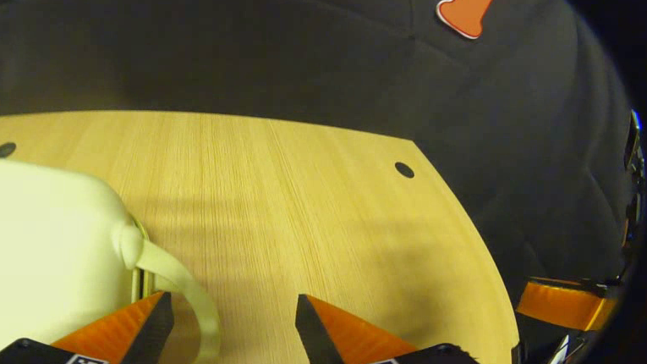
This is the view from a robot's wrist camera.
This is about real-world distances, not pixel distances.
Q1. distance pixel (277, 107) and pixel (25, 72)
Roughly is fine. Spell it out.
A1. fifty-two centimetres

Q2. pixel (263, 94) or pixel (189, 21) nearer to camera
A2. pixel (189, 21)

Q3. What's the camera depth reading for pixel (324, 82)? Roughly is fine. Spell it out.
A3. forty-nine centimetres

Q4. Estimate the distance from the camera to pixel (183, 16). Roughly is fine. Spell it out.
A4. thirty centimetres

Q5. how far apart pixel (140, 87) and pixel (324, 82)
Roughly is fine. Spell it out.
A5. thirty-four centimetres

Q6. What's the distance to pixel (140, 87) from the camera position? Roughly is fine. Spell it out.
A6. thirty-eight centimetres

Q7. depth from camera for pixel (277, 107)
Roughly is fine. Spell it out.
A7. fifty-two centimetres

